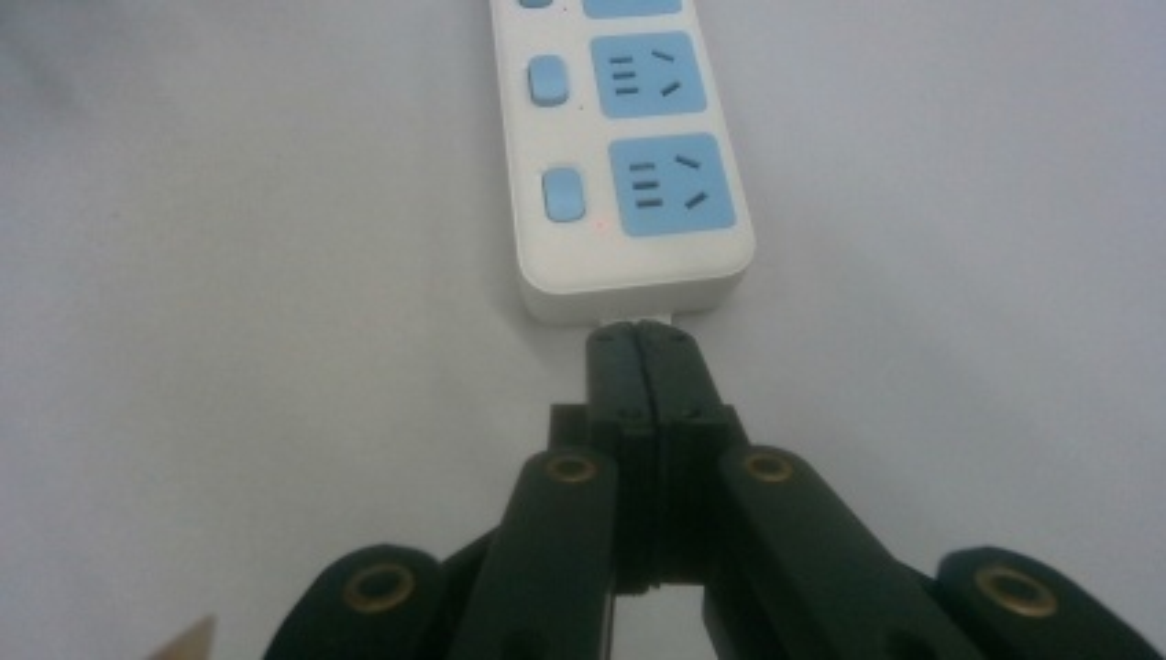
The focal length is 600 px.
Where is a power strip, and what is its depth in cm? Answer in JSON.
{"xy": [633, 226], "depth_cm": 17.6}
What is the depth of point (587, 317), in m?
0.187
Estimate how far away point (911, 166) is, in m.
0.221
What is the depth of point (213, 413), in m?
0.180
